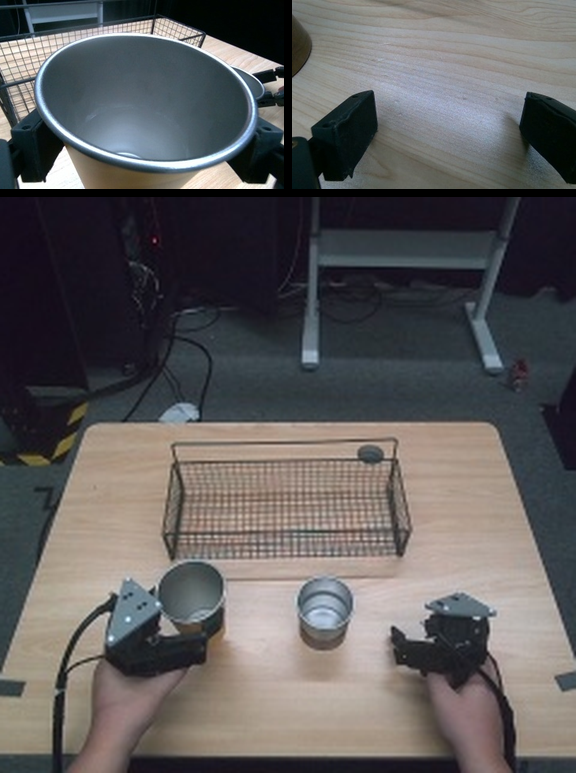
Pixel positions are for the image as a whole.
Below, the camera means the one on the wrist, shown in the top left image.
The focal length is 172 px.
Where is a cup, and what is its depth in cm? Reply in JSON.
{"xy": [148, 106], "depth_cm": 11.8}
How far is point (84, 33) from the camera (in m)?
0.50
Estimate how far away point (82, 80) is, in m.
0.09
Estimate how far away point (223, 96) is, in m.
0.07
